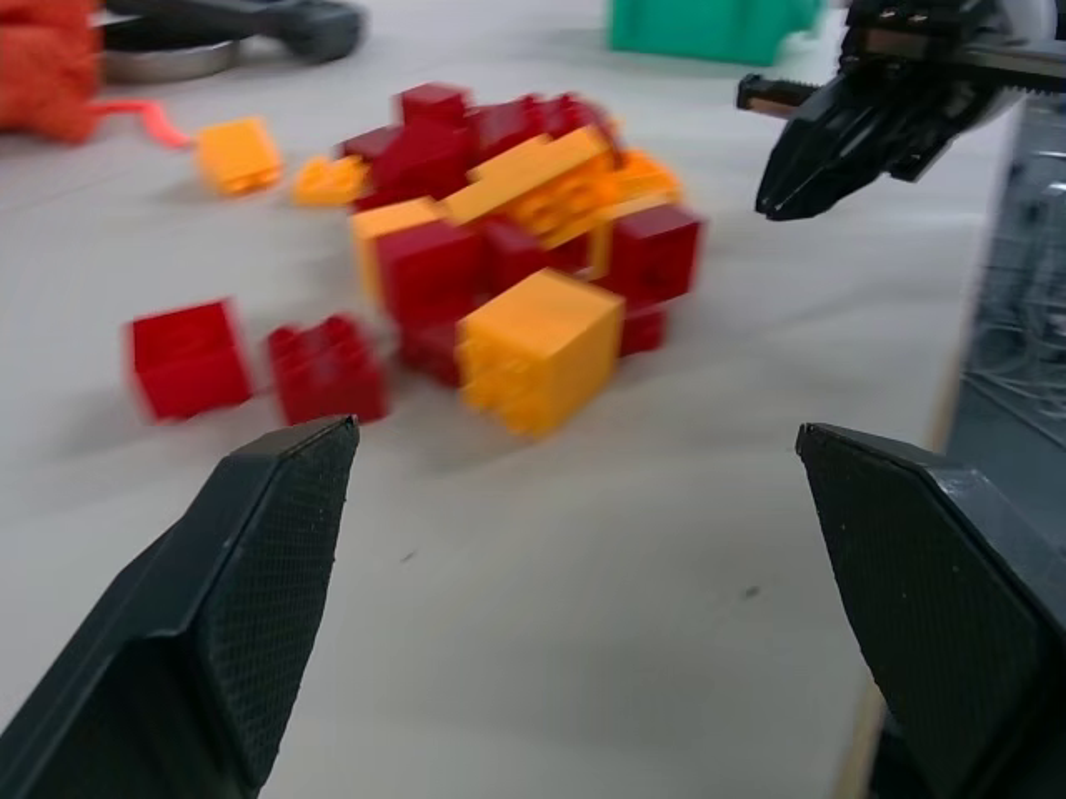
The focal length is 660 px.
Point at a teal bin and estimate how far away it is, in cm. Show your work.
Position in the image: (742, 32)
Edge pixels: (610, 33), (790, 33)
Size in pixels = 790 − 610 = 180 px
Physical size ≈ 15.1 cm
Depth = focal length × physical size / size in pixels = 660 × 15.1 / 180 = 55.4 cm
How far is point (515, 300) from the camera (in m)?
0.202
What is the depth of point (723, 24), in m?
0.528
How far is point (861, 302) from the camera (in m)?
0.265
